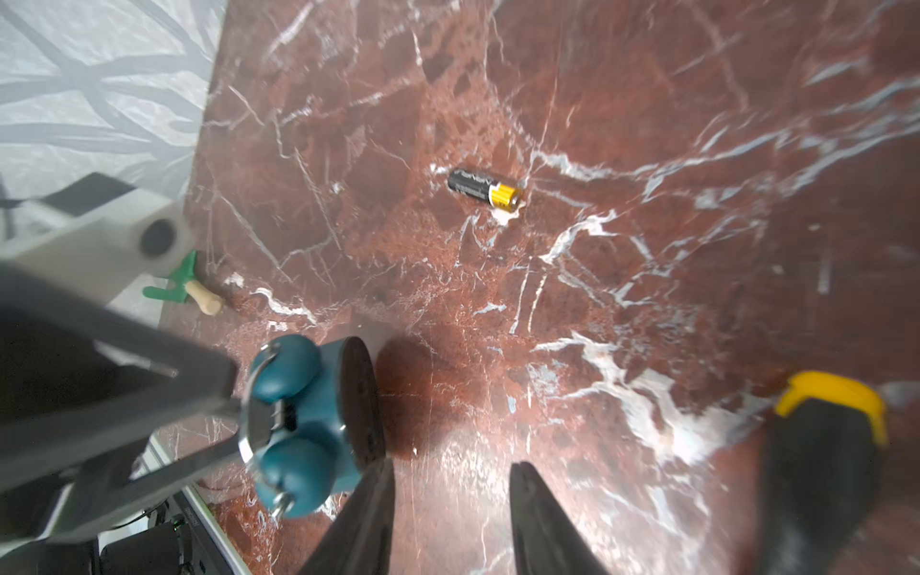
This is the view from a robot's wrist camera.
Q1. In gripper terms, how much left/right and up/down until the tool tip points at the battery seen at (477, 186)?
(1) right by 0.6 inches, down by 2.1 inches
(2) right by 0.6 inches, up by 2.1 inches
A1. 2

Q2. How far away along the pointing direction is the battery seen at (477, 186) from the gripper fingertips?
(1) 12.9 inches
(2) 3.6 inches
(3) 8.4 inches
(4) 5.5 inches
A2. 4

